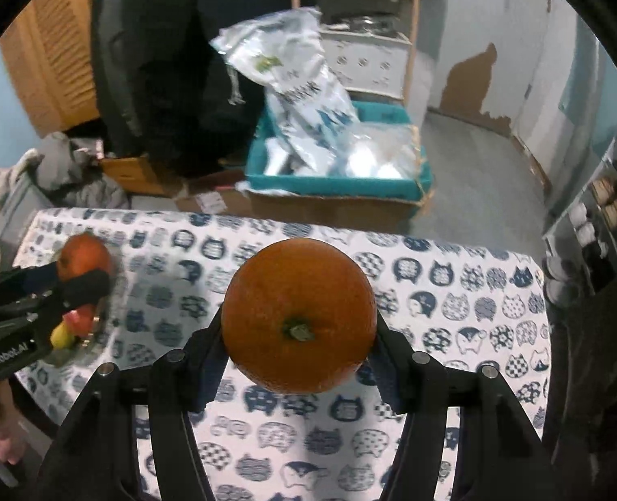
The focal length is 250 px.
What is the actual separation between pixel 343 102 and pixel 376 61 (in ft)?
0.50

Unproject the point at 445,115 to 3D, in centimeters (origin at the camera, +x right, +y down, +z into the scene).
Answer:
(87.1, -84.0, 123.9)

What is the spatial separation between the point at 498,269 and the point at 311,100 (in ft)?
1.48

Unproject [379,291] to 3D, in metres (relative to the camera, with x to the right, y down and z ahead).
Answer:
(0.089, 0.052, 0.303)

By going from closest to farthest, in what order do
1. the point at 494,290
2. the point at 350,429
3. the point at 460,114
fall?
the point at 350,429 < the point at 494,290 < the point at 460,114

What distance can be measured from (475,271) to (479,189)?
0.87 m

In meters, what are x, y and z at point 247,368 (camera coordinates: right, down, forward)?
(-0.023, 0.045, 0.086)

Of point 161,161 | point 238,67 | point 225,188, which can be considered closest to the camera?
point 238,67

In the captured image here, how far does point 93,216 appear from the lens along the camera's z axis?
14.44 inches

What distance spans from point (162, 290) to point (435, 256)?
36.2 centimetres

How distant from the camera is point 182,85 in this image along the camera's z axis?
16.15 inches

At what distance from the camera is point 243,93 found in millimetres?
445

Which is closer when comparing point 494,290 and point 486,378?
point 486,378

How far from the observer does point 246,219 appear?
0.34m

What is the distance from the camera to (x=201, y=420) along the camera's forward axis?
8.73 inches

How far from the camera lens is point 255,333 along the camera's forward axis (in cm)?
8.2

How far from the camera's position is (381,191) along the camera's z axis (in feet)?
1.43

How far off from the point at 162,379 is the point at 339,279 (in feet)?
0.22

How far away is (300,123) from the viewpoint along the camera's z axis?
44.1 centimetres

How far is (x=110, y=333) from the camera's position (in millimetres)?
263

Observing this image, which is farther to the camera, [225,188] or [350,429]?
[225,188]

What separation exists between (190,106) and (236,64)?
22.0cm
